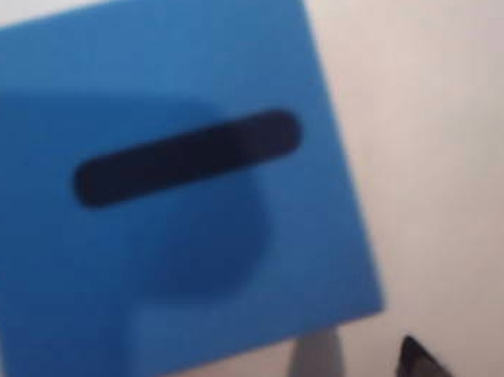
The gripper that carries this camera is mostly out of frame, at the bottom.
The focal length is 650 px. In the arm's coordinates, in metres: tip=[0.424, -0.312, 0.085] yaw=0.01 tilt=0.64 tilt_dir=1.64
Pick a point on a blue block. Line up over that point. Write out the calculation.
Blue block: pixel (157, 198)
Spot straight below the gripper: (161, 359)
Error right in the picture ~ 0.000 m
Error up in the picture ~ 0.023 m
Picture right, in the arm's axes = (cos(yaw), sin(yaw)) = (cos(0.01), sin(0.01)) = (1.000, 0.010)
Picture up, in the arm's axes = (-sin(yaw), cos(yaw)) = (-0.010, 1.000)
Move = error right * picture right + error up * picture up = 0.000 * (1.000, 0.010) + 0.023 * (-0.010, 1.000) = (0.000, 0.023) m
Goal = tip + move = (0.424, -0.312) + (0.000, 0.023) = (0.424, -0.289) m
Distance to move = sqrt(0.000**2 + 0.023**2) = 0.023 m
Lined up to begin with (within 0.02 m)? 0.023 >= 0.02, so no
